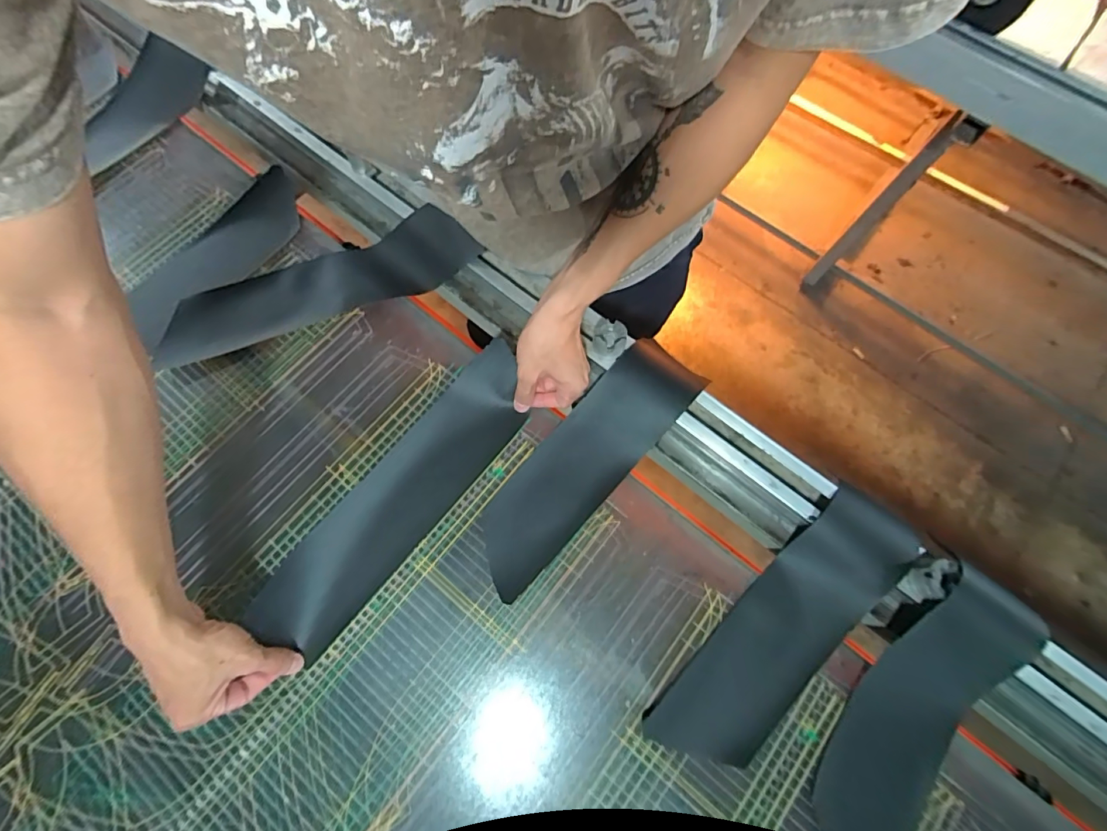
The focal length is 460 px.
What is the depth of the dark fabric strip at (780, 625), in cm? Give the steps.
Edges: (883, 509), (684, 752)
Actual span: about 30.5 cm
Span in the image = sqrt((883 - 684)^2 + (752 - 509)^2) = 314 px
Depth = focal length * actual span / span in the image = 460 * 30.5 / 314 = 44.7 cm
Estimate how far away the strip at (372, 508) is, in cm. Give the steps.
Edges: (513, 358), (261, 643)
Actual span: about 40.5 cm
Span in the image = sqrt((513 - 261)^2 + (643 - 358)^2) = 380 px
Depth = focal length * actual span / span in the image = 460 * 40.5 / 380 = 49.0 cm
